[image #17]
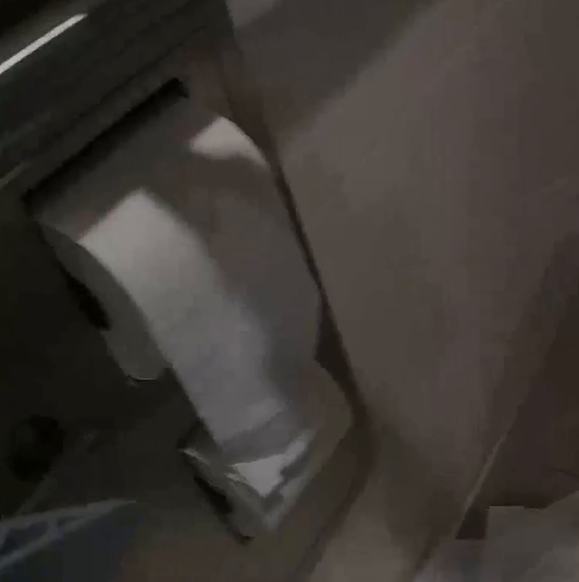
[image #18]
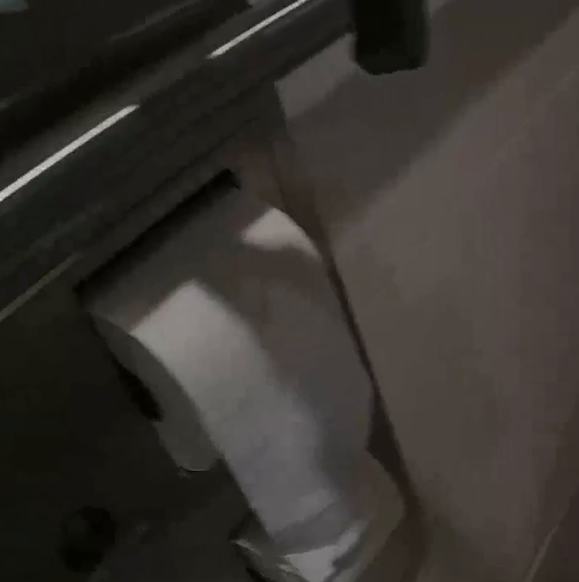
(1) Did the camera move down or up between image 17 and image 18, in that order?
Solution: up
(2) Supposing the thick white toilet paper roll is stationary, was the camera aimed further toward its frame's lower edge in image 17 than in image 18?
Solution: yes
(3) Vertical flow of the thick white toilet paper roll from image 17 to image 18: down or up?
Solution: down
